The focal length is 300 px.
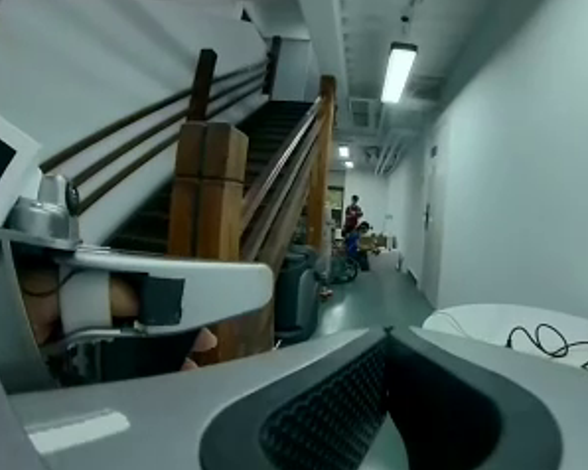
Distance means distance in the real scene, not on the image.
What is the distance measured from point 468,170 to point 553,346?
1.846 meters

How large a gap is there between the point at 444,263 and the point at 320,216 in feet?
4.221

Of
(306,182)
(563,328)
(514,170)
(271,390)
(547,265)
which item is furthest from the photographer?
(306,182)

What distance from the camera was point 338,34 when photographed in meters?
1.987

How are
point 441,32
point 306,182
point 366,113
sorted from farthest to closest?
point 366,113 → point 306,182 → point 441,32

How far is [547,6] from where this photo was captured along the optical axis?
0.792 meters

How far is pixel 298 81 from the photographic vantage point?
5.075 m

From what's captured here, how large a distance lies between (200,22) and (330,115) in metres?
1.959

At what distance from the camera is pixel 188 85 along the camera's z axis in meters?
3.071

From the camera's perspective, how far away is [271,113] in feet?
15.124

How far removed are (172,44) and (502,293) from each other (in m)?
3.524

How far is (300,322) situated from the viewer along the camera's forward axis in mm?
2249

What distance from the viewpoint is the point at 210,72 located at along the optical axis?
314.7cm

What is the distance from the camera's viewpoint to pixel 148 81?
98.18 inches

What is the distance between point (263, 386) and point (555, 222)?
1.356m

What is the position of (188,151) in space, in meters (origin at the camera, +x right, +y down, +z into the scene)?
(-0.307, -0.227, 0.849)

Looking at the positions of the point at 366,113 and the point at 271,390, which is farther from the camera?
the point at 366,113

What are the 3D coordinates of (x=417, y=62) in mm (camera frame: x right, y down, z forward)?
(1172, -1751, 2494)

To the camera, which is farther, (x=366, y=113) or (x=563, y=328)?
(x=366, y=113)

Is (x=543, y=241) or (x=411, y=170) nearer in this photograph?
(x=543, y=241)

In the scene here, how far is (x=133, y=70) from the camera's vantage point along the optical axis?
2282 millimetres

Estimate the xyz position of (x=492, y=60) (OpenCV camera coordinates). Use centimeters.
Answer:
(130.6, -119.7, 149.4)

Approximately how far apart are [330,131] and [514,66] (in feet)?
6.032
